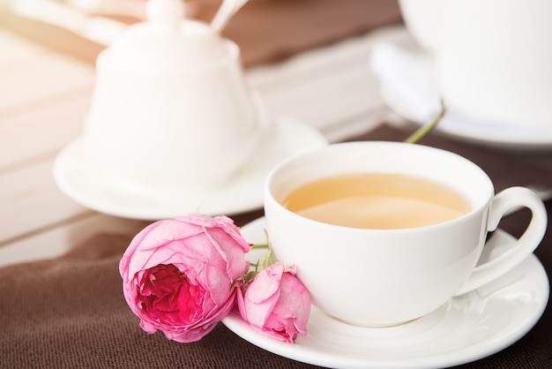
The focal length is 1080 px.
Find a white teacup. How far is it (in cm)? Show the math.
Position in the image: (399, 252)
Endpoints: (270, 237), (542, 234)
Size in pixels = sqrt((542 - 270)^2 + (237 - 234)^2) = 272 px
Real size ≈ 11.2 cm
Distance from the camera = focal length * real size / size in pixels = 1080 * 11.2 / 272 = 44.5 cm
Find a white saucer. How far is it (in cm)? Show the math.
Position in the image: (186, 202)
Endpoints: (70, 197), (326, 141)
Size in pixels = sqrt((326 - 70)^2 + (197 - 141)^2) = 262 px
Real size ≈ 14.5 cm
Distance from the camera = focal length * real size / size in pixels = 1080 * 14.5 / 262 = 59.8 cm
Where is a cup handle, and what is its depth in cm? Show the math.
Position in the image: (519, 244)
Endpoints: (462, 294), (533, 192)
Size in pixels = sqrt((533 - 462)^2 + (294 - 192)^2) = 124 px
Real size ≈ 5.3 cm
Distance from the camera = focal length * real size / size in pixels = 1080 * 5.3 / 124 = 46.2 cm
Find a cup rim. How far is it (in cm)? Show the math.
Position in the image: (438, 225)
Endpoints: (265, 184), (493, 193)
Size in pixels = sqrt((493 - 265)^2 + (193 - 184)^2) = 228 px
Real size ≈ 9.4 cm
Distance from the camera = focal length * real size / size in pixels = 1080 * 9.4 / 228 = 44.5 cm
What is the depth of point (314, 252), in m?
0.435
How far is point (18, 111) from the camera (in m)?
0.754
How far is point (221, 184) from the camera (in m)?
0.603
